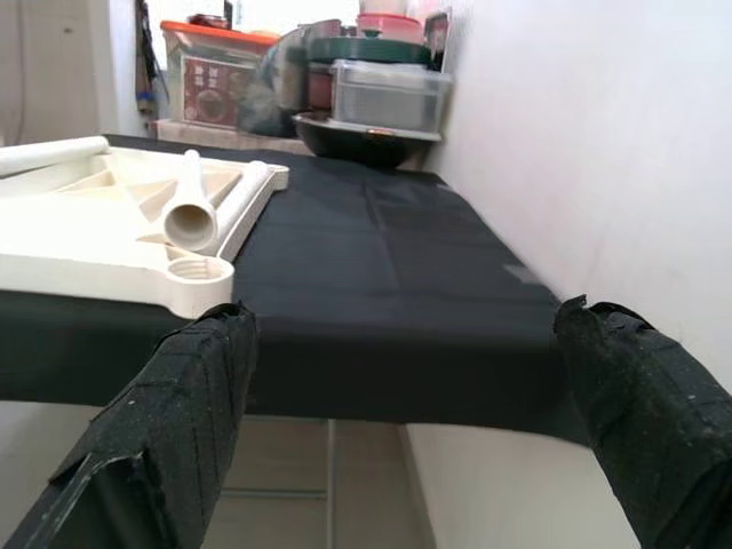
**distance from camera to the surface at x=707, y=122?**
about 38.9 centimetres

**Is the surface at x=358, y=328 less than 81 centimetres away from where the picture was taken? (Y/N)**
Y

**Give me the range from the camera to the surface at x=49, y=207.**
about 53.2 centimetres

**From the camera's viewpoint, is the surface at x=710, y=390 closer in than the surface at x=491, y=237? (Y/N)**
Y

